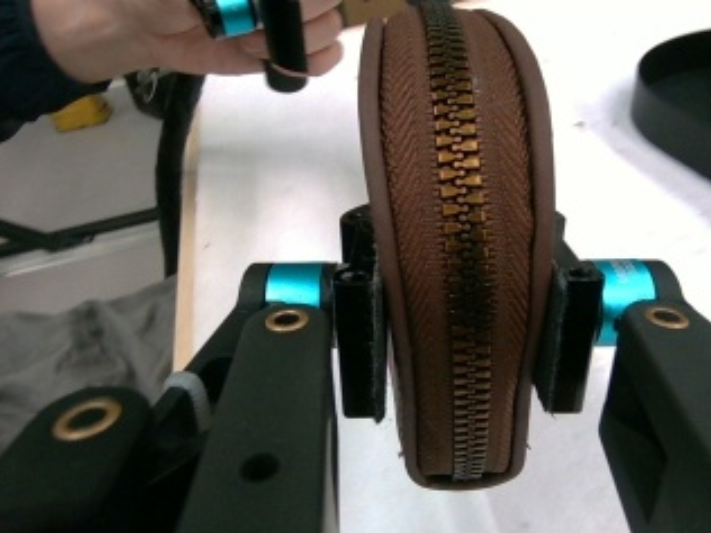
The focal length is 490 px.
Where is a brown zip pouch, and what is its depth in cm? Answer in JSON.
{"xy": [453, 102], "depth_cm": 8.0}
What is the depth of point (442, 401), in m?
0.093
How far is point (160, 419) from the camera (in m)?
0.062
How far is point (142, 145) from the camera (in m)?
2.075
